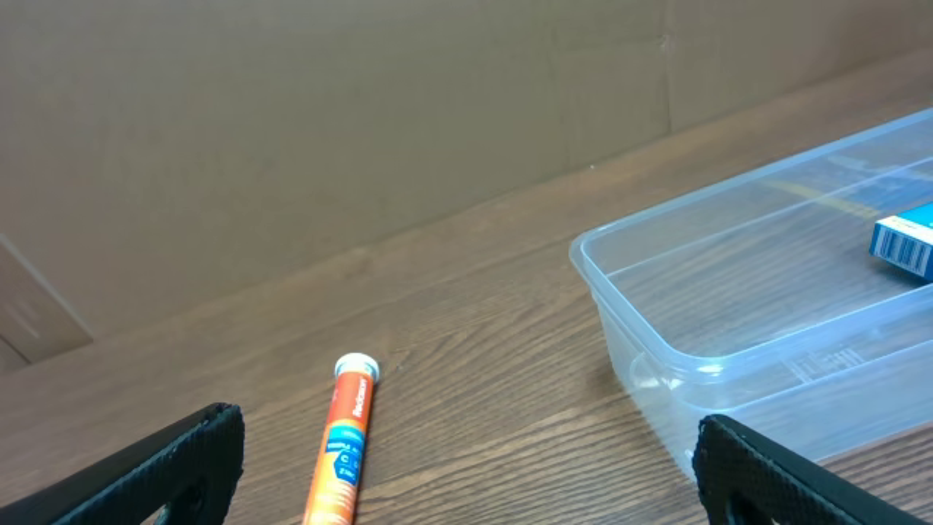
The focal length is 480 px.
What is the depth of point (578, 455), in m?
0.275
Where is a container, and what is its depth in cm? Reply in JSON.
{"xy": [768, 325], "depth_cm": 31.3}
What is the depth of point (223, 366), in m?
0.470
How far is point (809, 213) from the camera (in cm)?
30.9
